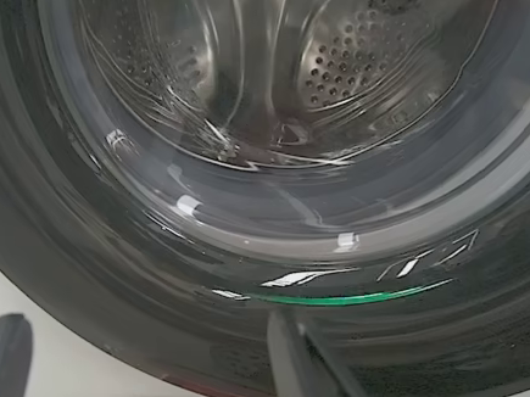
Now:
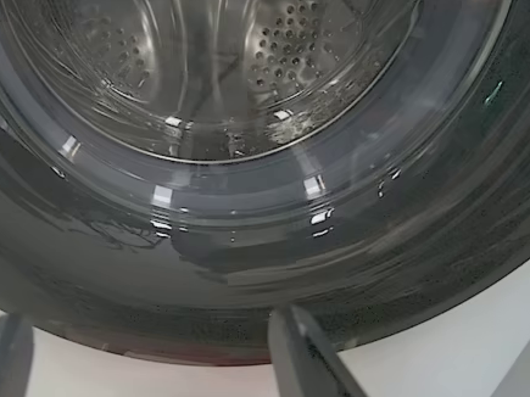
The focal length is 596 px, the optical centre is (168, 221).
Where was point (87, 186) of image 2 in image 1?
[137, 197]
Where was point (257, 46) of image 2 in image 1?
[313, 63]
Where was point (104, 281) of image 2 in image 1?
[151, 281]
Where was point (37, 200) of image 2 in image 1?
[95, 200]
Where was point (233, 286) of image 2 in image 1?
[273, 296]
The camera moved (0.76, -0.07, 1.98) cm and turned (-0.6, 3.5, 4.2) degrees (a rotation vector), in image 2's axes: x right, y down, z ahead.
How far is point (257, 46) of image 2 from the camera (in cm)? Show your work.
In image 1: (313, 63)
Lens distortion: small
With the camera's turn undone = (313, 63) rotated by (0.6, -3.5, -4.2) degrees = (263, 49)
Disparity in x = 263 − 257 = 6 px, too small to triangulate
Estimated depth ≈ 35.3 cm
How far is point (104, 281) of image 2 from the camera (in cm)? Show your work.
In image 1: (151, 281)
Lens distortion: small
With the camera's turn undone = (151, 281) rotated by (0.6, -3.5, -4.2) degrees = (119, 277)
Disparity in x = 119 − 104 = 15 px
Pixels from centre = 119 − 168 = -49 px
Depth = (focal length × move right − pixels from centre × move ahead) / disparity = (596 × 0.76 − (-49) × 1.98) / 15 = (452.96 − (-97.02)) / 15 = 549.98 / 15 = 36.7 cm
